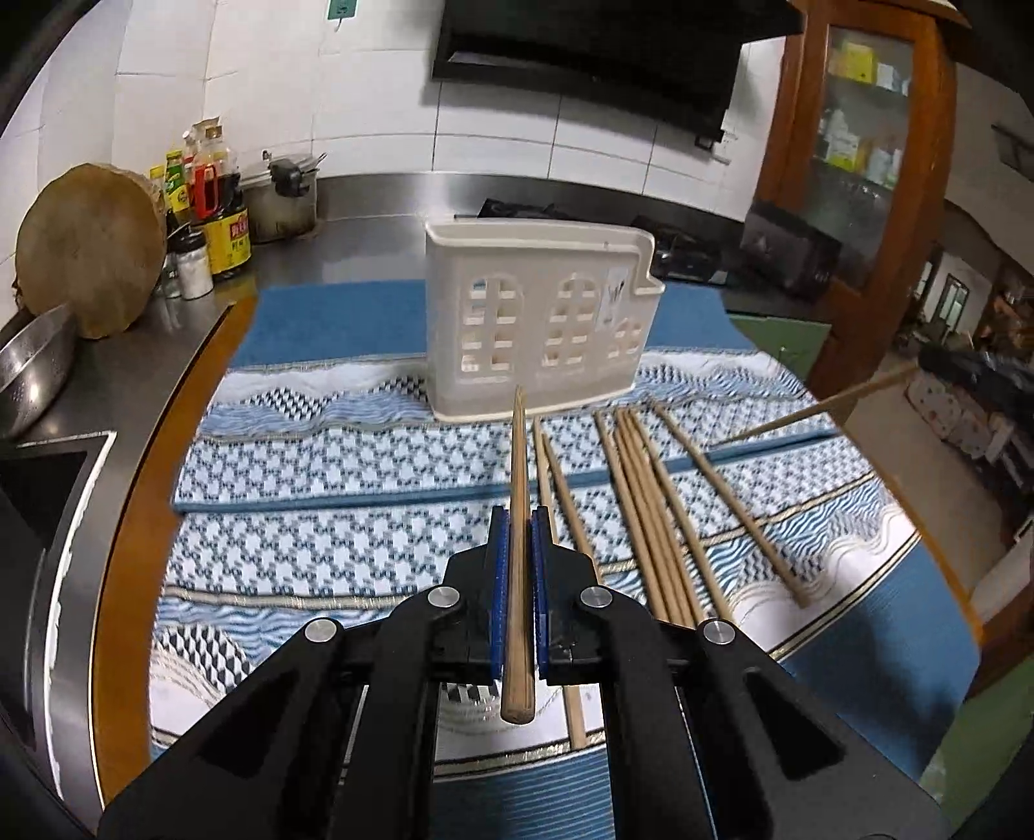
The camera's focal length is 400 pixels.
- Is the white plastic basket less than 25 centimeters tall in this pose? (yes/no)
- Yes
